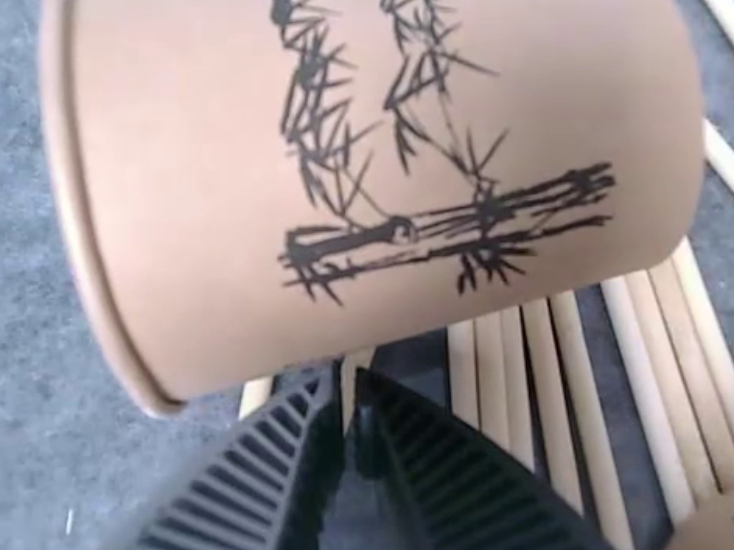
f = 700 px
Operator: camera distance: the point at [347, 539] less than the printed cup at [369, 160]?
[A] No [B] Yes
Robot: A
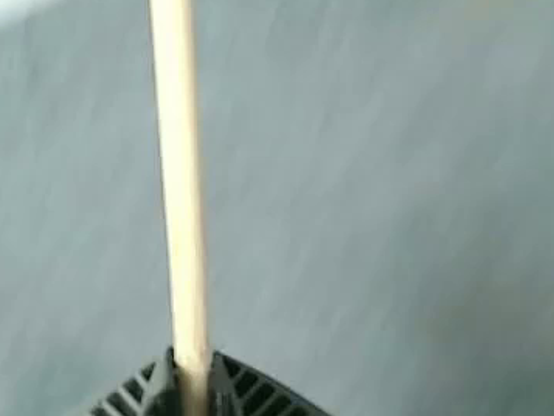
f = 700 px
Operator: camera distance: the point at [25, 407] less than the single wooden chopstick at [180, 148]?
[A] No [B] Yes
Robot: A
